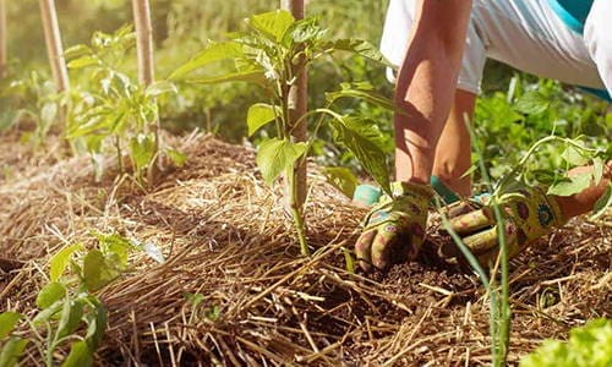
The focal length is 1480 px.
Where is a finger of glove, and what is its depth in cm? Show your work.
Location: (488, 239)
Opposite edges: (465, 245), (515, 231)
Span in pixels = √((515 − 465)² + (245 − 231)²) = 52 px
Real span ≈ 8.5 cm
Depth = focal length × real span / span in pixels = 1480 × 8.5 / 52 = 241.9 cm
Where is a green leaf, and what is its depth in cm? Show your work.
Location: (364, 148)
Opposite edges: (342, 118), (392, 195)
Span in pixels = √((392 − 342)² + (195 − 118)²) = 92 px
Real span ≈ 14.7 cm
Depth = focal length × real span / span in pixels = 1480 × 14.7 / 92 = 236.5 cm
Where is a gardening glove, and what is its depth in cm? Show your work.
Location: (517, 218)
Opposite edges: (453, 230), (559, 208)
Span in pixels = √((559 − 453)² + (230 − 208)²) = 108 px
Real span ≈ 18.0 cm
Depth = focal length × real span / span in pixels = 1480 × 18.0 / 108 = 246.7 cm
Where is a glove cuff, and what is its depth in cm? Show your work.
Location: (411, 190)
Opposite edges: (391, 187), (433, 192)
Span in pixels = √((433 − 391)² + (192 − 187)²) = 42 px
Real span ≈ 7.2 cm
Depth = focal length × real span / span in pixels = 1480 × 7.2 / 42 = 253.7 cm
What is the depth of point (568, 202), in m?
2.56
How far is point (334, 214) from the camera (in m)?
2.63
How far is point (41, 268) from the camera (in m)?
2.57
